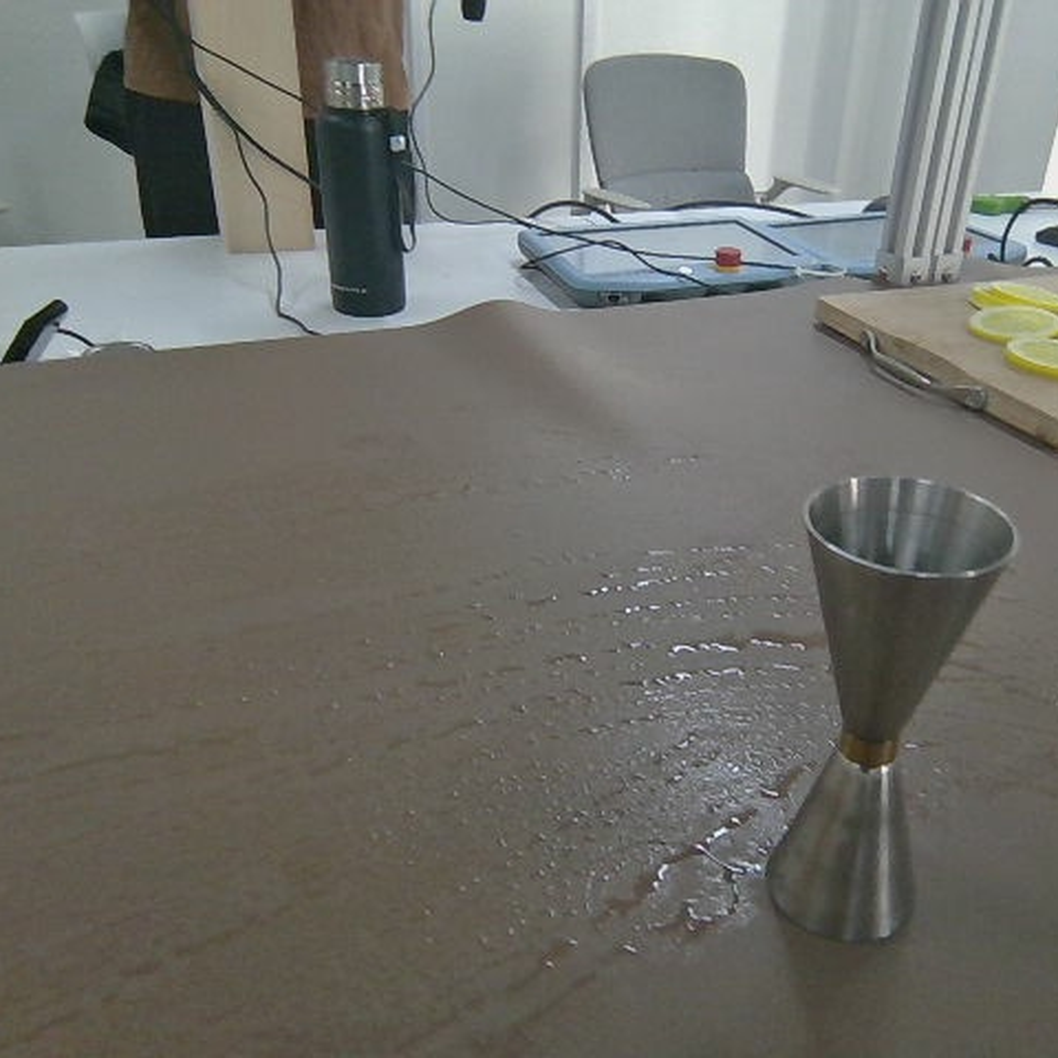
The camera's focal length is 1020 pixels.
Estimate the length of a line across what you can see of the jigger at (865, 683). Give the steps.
Real size: about 12.3 cm
Edges: (795, 922), (924, 482)
Size in the image = sqrt((924 - 795)^2 + (922 - 482)^2) = 459 px
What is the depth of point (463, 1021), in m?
0.244
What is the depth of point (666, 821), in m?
0.304
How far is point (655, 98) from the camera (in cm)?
229.5
